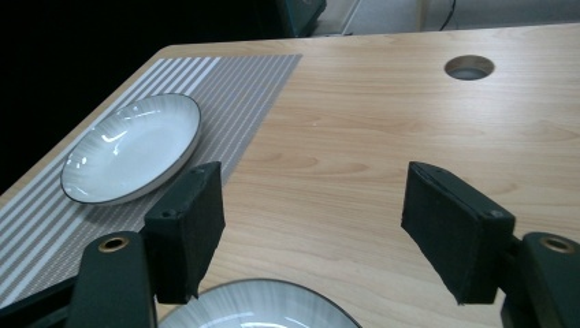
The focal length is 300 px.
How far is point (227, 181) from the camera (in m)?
0.316
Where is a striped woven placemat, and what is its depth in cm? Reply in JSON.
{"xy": [234, 85], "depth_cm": 43.8}
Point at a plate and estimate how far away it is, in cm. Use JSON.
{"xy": [132, 152], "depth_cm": 39.2}
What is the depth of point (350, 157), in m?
0.294
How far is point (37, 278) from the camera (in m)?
0.294
